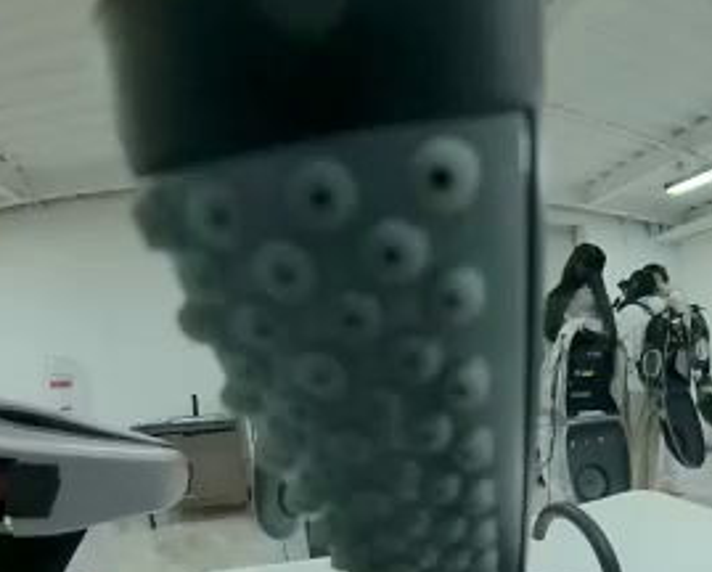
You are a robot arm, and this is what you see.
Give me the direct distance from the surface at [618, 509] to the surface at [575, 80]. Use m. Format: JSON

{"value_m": 2.52}

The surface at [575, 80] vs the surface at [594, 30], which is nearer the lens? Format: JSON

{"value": "surface at [594, 30]"}

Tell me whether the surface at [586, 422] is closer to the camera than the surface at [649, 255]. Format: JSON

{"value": true}

